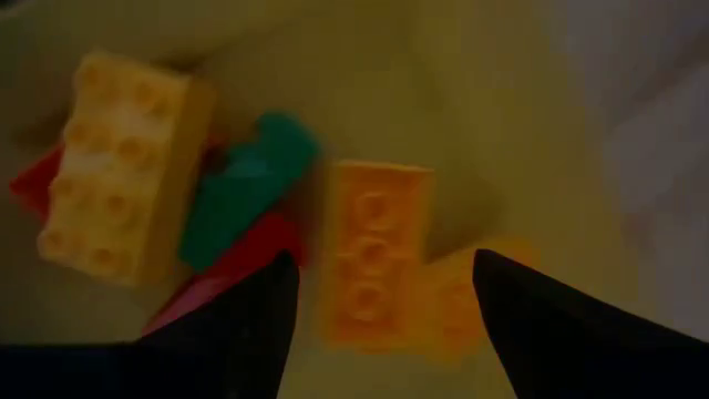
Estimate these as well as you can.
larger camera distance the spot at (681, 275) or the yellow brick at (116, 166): the spot at (681, 275)
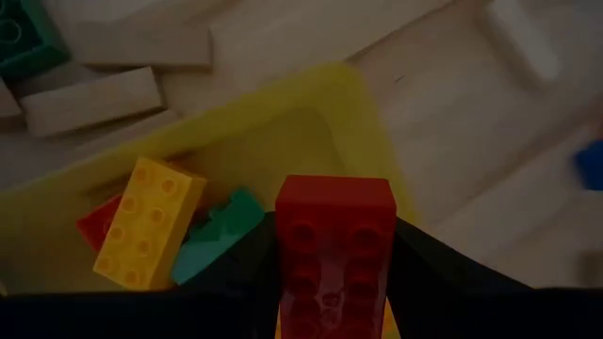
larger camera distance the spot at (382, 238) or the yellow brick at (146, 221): the yellow brick at (146, 221)
